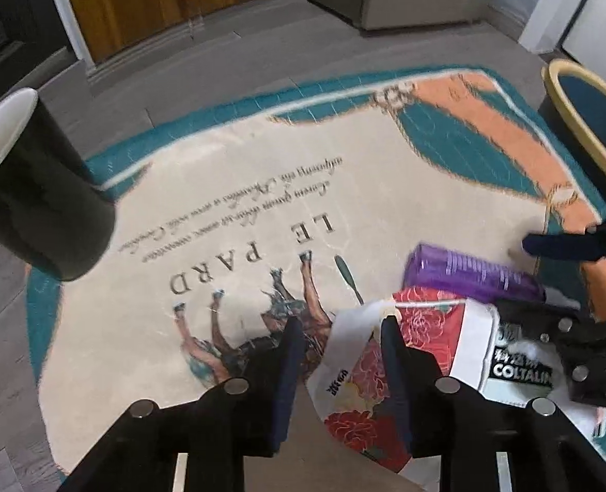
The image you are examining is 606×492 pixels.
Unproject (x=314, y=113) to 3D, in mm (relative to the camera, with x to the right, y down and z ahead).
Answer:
(7, -107, 242)

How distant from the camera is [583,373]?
0.081 m

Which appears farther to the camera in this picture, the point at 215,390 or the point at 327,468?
the point at 327,468

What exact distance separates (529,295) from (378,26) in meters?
0.795

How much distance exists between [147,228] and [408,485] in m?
0.230

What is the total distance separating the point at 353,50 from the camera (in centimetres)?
66.2

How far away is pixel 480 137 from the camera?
235 millimetres

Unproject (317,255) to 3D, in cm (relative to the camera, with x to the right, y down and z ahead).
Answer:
(0.9, 0.6, 19.5)

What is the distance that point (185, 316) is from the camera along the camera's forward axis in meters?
0.179

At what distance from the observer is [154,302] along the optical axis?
0.182 metres

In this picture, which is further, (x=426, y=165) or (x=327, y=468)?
(x=426, y=165)

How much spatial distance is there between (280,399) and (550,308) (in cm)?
13.1

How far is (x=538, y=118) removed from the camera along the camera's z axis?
24.5cm

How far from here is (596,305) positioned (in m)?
0.165

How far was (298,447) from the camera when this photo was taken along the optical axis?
14.7 cm

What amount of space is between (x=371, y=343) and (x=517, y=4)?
1.266 m

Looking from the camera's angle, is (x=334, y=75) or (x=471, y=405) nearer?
(x=471, y=405)

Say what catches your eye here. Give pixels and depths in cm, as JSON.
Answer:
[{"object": "black-and-white medicine box", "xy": [516, 367], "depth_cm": 12.2}, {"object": "crumpled red floral wrapper", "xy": [361, 378], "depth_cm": 13.4}, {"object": "bottle", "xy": [469, 274], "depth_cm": 15.5}]
